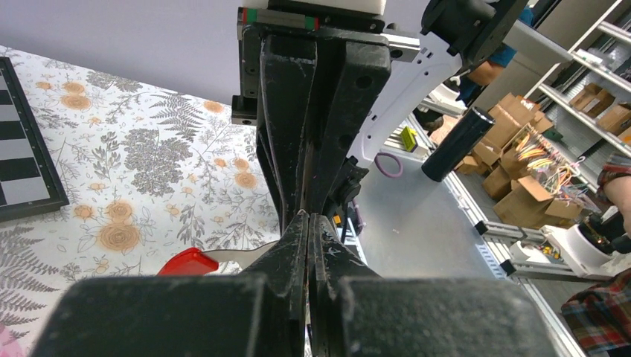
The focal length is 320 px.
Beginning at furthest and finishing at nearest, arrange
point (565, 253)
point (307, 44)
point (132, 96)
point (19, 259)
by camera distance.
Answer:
point (565, 253) → point (132, 96) → point (19, 259) → point (307, 44)

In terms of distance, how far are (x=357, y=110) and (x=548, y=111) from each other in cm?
458.1

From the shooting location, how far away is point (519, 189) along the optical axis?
2.677 m

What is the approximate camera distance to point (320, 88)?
0.145m

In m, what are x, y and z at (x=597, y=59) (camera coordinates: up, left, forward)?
(1.229, -2.819, 3.189)

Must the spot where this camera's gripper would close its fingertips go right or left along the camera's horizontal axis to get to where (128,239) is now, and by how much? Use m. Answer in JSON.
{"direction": "left", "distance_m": 0.234}

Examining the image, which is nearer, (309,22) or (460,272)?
(309,22)

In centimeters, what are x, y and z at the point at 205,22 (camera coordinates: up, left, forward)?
(30.4, 21.3, 60.7)

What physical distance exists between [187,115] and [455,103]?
1202mm

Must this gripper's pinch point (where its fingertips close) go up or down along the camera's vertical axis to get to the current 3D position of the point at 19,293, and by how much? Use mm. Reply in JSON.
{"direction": "down", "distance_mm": 91}

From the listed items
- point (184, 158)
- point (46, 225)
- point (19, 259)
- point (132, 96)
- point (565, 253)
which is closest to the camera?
point (19, 259)

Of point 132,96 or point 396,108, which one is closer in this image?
point 396,108

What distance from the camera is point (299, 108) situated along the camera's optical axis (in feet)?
0.463

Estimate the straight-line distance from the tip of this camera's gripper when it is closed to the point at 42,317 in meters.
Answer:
0.328

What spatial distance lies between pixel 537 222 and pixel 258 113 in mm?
3097

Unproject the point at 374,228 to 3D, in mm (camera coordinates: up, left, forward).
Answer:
(-91, -112, 621)

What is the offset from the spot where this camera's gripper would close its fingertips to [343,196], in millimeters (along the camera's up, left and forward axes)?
(-3, -41, 321)

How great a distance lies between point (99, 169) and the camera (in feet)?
1.475

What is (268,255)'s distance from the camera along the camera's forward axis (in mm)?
93

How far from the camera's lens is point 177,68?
65.6 cm

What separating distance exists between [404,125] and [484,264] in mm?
533

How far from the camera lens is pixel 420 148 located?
0.948 m

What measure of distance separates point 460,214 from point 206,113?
25.53 inches

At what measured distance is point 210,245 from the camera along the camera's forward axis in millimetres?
442

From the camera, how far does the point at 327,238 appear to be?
0.109m

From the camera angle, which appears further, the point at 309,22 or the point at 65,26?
the point at 65,26

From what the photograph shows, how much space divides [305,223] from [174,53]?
64.0 centimetres
